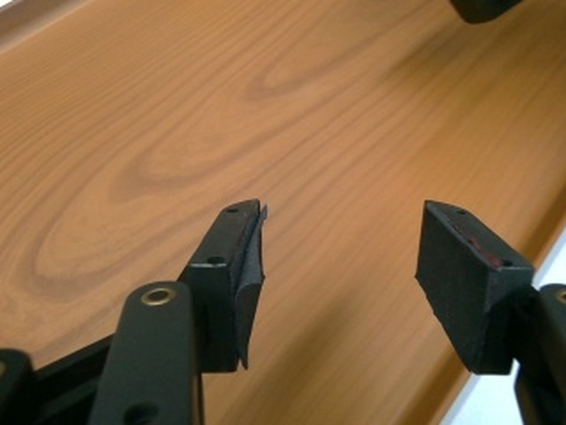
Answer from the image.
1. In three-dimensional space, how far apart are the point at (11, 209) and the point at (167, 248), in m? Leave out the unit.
0.068
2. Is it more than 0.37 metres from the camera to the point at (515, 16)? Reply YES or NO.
NO
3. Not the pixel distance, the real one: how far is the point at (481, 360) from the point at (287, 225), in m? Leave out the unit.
0.096
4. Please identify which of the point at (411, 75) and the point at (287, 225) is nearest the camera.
point at (287, 225)
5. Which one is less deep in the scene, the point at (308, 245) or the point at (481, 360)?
point at (481, 360)
